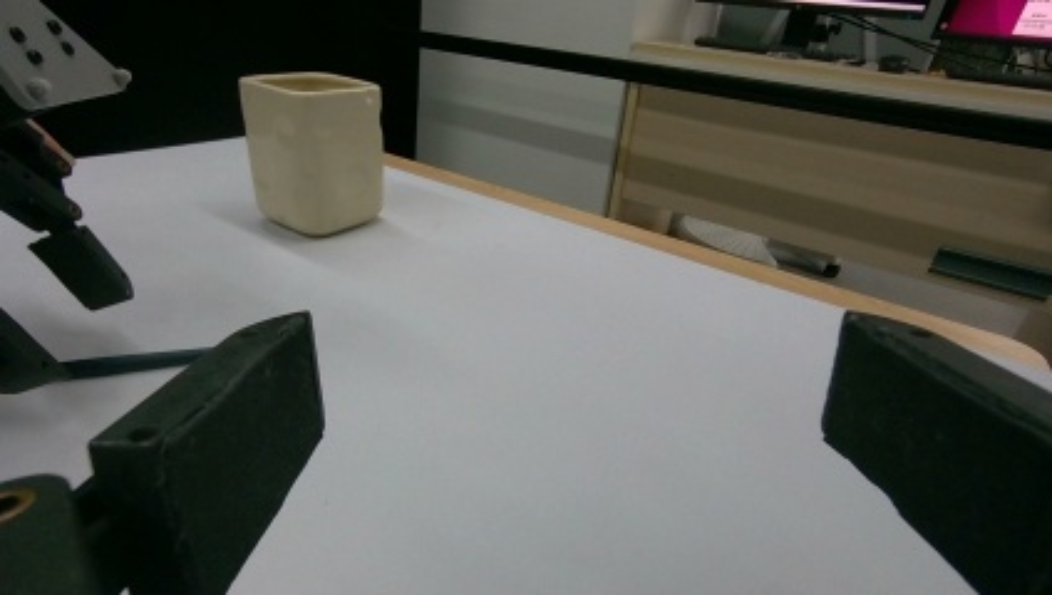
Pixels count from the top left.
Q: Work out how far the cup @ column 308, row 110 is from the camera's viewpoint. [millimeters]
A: The cup @ column 308, row 110 sits about 362 millimeters away.
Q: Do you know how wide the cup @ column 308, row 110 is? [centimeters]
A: Best guess: 9.6 centimeters.
